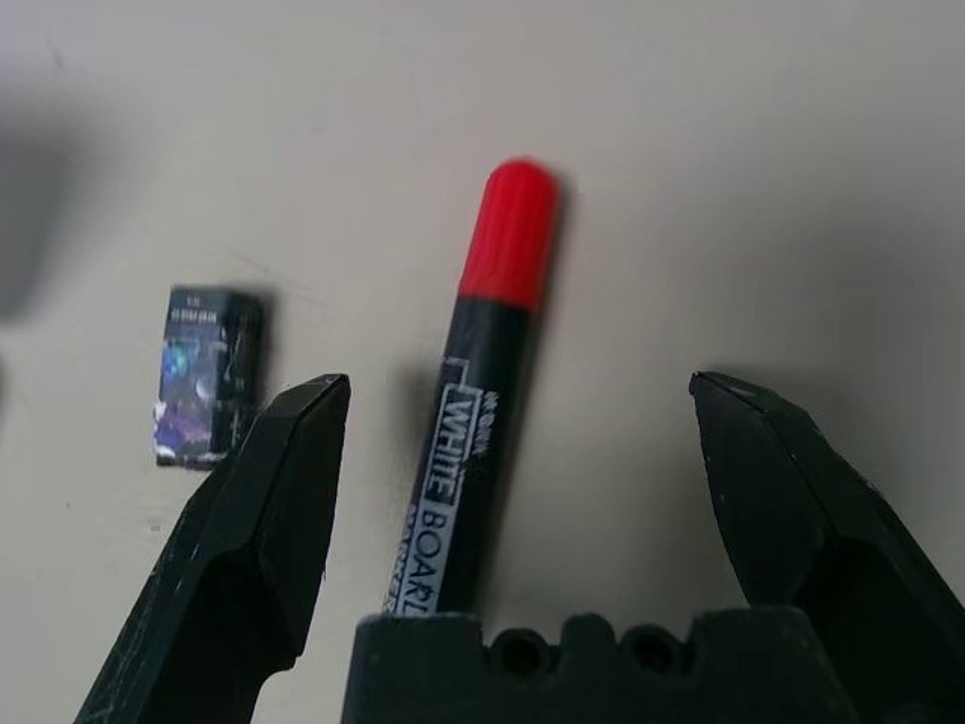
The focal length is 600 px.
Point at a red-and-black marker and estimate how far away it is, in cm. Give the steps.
Position in the image: (501, 287)
Edges: (438, 381), (515, 399)
Span in pixels = sqrt((515 - 438)^2 + (399 - 381)^2) = 79 px
Physical span ≈ 1.7 cm
Depth = focal length * physical span / span in pixels = 600 * 1.7 / 79 = 12.9 cm
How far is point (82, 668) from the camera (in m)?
0.154
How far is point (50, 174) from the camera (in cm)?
17.6
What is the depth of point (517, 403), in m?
0.142
